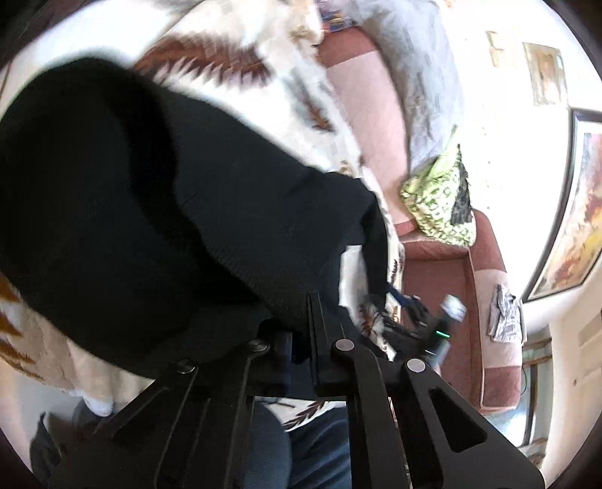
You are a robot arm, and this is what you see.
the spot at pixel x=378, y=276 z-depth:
15.8 inches
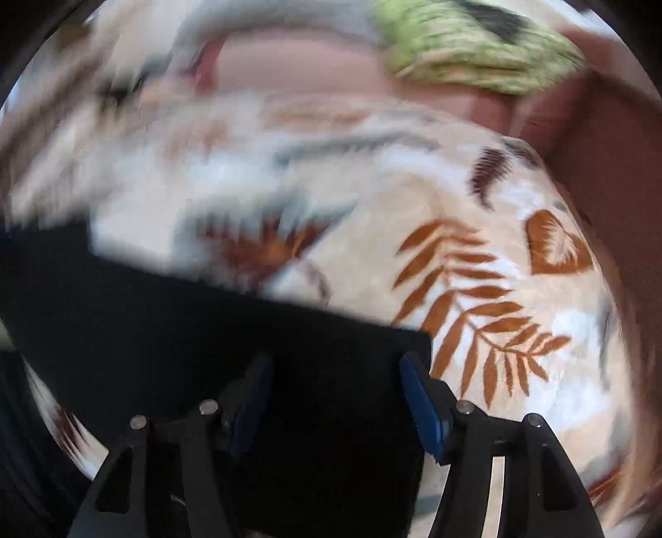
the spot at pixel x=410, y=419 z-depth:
4.2 inches
